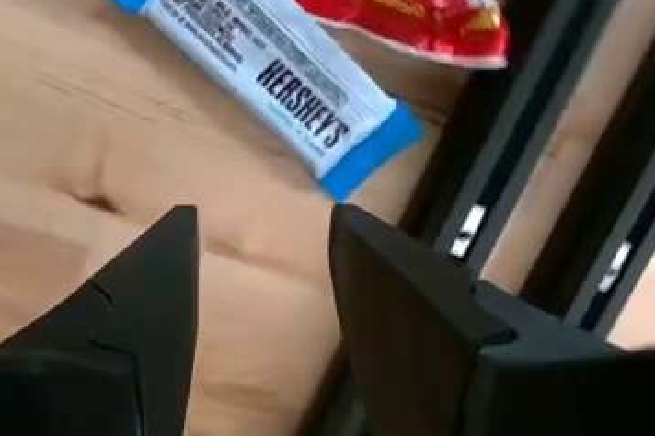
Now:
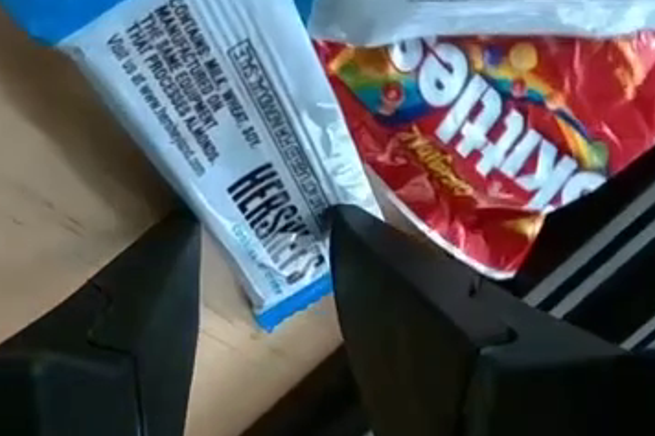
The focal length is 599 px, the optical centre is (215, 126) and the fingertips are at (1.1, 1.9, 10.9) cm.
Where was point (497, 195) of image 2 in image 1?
[443, 5]
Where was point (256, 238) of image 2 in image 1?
[288, 111]
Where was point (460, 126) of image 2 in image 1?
out of view
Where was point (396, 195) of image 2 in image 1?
[375, 33]
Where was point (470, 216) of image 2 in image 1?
[439, 29]
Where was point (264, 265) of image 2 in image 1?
[301, 131]
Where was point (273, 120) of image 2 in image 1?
[268, 31]
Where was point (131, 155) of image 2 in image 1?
[195, 61]
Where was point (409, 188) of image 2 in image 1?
[381, 25]
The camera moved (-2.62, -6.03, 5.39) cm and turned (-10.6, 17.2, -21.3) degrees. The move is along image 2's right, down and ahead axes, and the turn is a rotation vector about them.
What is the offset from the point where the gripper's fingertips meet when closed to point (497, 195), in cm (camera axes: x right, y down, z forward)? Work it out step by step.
Same point in image 1: (443, 5)
Lens distortion: small
With the camera's turn undone = (443, 5) rotated by (10.6, -17.2, 21.3) degrees = (309, -42)
Parallax in y = -42 - 195 = -237 px
Pixels from centre = -42 - 126 = -168 px
Depth = (focal length * move down - pixels from centre * move ahead) / parallax = (599 * (-6.03) - (-168) * 5.39) / (-237) = (-3611.97 - (-905.52)) / (-237) = -2706.45 / (-237) = 11.4 cm
Right of the camera = (x - centre x) * depth / focal length = (497 - 215) * 11.4 / 599 = 5.4 cm
Down from the camera = (y - centre y) * depth / focal length = (195 - 126) * 11.4 / 599 = 1.3 cm
From the fingertips = (right, down, depth) - fingertips = (5.4, 1.3, 11.4) - (1.1, 1.9, 10.9) = (4.3, -0.6, 0.5) cm
Would closing now pinch that exact spot? maybe
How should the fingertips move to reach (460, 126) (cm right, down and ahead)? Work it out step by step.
Same point in image 1: out of view, so can't triangulate
Depth ≈ 10.7 cm
Right of the camera = (x - centre x) * depth / focal length = (460 - 215) * 10.7 / 599 = 4.4 cm
Down from the camera = (y - centre y) * depth / focal length = (126 - 126) * 10.7 / 599 = 0.0 cm
From the fingertips = (right, down, depth) - fingertips = (4.4, 0.0, 10.7) - (1.1, 1.9, 10.9) = (3.3, -1.9, -0.2) cm
Would closing now pinch that exact spot? no
